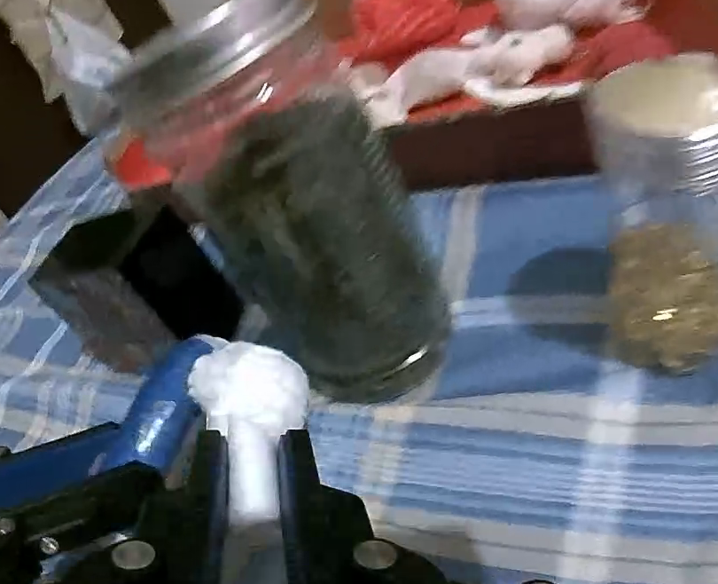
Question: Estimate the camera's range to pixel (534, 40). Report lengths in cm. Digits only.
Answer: 28.1

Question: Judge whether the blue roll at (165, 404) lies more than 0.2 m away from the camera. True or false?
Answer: False

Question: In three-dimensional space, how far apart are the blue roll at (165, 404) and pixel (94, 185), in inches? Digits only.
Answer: 15.9

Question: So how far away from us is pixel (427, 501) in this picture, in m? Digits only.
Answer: 0.148

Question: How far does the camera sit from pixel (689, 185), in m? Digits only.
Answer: 0.105

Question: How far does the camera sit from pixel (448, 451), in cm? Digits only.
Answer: 15.7

